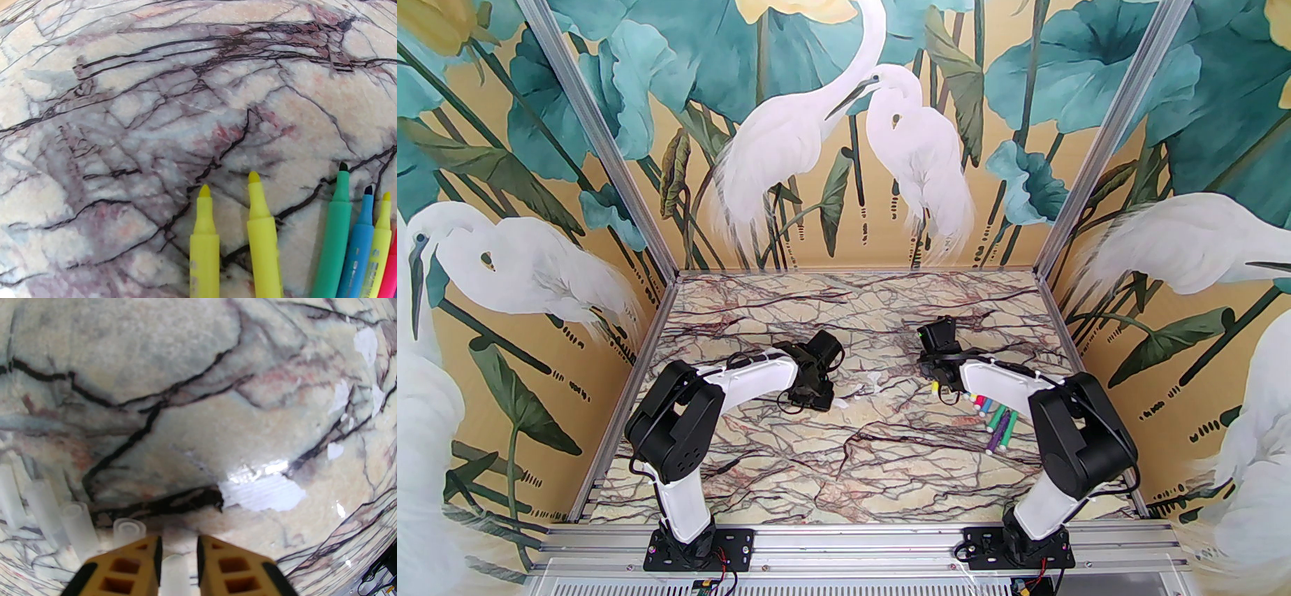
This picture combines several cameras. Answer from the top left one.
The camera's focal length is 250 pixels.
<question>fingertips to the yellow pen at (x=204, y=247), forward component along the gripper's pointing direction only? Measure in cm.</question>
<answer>3.1 cm from the fingertips.</answer>
